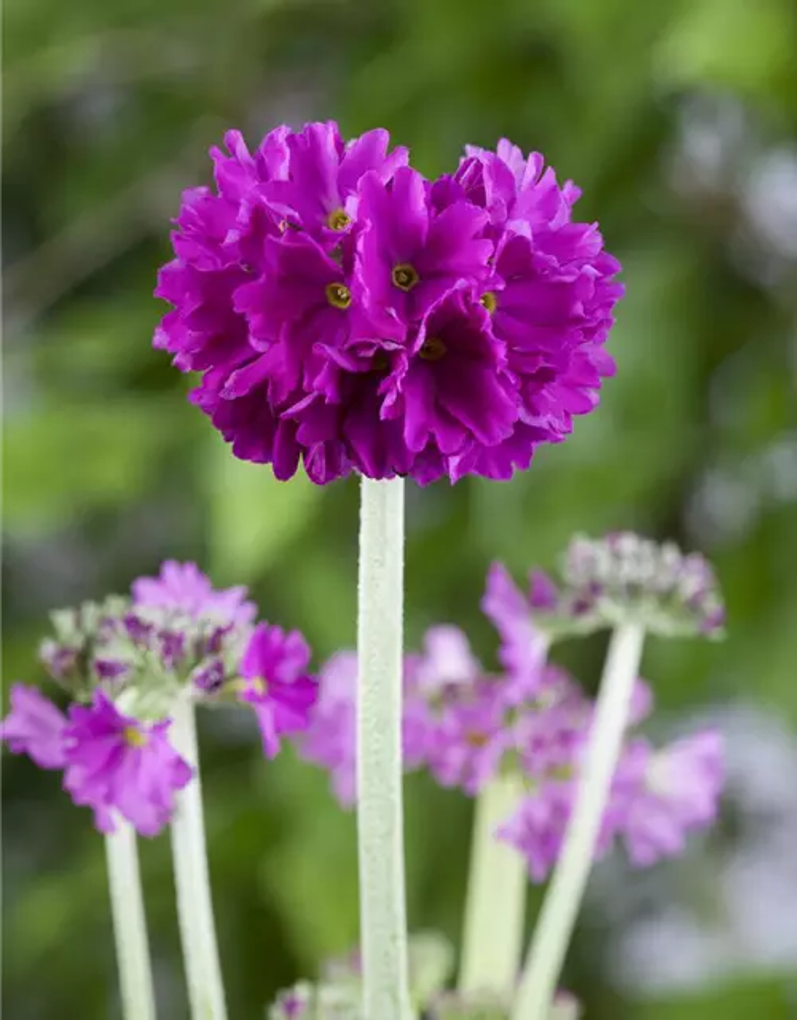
The purple flower ball sits 12 inches from the camera.
The spot at (235, 665) sits 14 inches from the camera.
The flower stalk seen at (493, 896) sits 16 inches from the camera.
The spot at (665, 579) sits 15 inches from the camera.
The spot at (541, 703) sits 16 inches from the camera.
The spot at (577, 571) sits 15 inches from the camera.
